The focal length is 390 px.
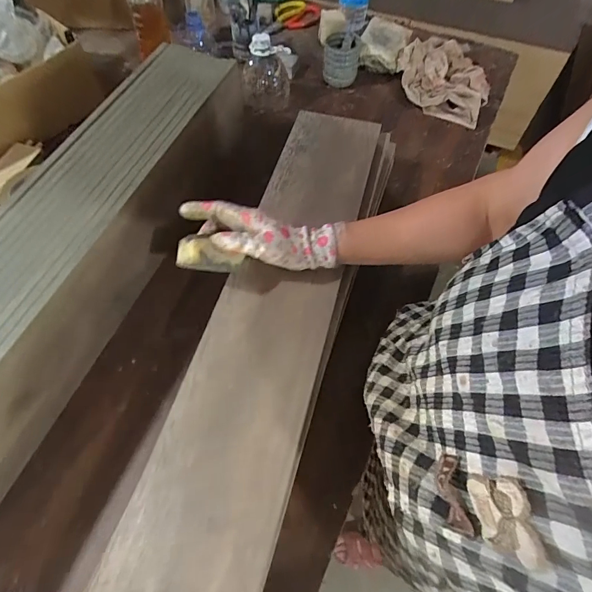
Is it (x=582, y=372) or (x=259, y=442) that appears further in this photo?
(x=259, y=442)

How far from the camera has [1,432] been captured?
0.415 meters

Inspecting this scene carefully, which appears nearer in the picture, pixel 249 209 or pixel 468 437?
pixel 468 437

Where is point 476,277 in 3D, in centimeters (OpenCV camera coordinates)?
(13.3, -1.4, 28.6)

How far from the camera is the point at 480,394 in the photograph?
9.68 inches

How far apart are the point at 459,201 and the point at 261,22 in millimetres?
664

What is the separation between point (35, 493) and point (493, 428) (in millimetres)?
487

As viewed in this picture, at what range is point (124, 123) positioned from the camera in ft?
1.769

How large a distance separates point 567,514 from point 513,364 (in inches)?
2.99

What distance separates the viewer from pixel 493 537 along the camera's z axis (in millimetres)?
221

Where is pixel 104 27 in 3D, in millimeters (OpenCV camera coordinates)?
(-406, -568, 824)

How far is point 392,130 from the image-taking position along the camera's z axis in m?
0.727

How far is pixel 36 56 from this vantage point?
0.689 metres

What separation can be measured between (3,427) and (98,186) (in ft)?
0.977

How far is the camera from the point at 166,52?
0.600 meters

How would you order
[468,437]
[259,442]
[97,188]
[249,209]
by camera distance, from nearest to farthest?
[468,437] < [259,442] < [249,209] < [97,188]

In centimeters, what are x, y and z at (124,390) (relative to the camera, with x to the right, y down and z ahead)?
(-21.8, 12.1, 49.4)

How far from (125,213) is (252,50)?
16.75 inches

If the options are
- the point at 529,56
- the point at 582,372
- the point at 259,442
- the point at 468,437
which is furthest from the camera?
the point at 529,56

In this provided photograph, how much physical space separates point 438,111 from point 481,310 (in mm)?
598

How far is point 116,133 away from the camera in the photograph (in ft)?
1.731

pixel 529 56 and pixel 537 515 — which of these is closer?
pixel 537 515

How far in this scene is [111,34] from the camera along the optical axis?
2.661ft
